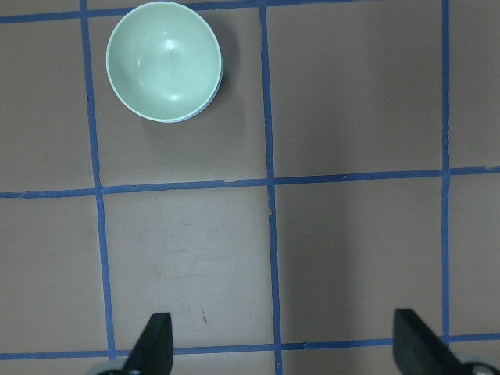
Query: The green bowl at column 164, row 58 right of the gripper?
Result: no
Query: Does the robot need to move its hand up or down, as its camera sees things, to point at the green bowl?
Result: Going by the hand-eye camera, the hand must shift toward the green bowl up.
Query: how far forward must the claw go to be level with the green bowl
A rough figure will do.
Result: Ignoring sideways offset, the green bowl is ahead of the fingertips along the gripper's pointing direction by 35 cm.
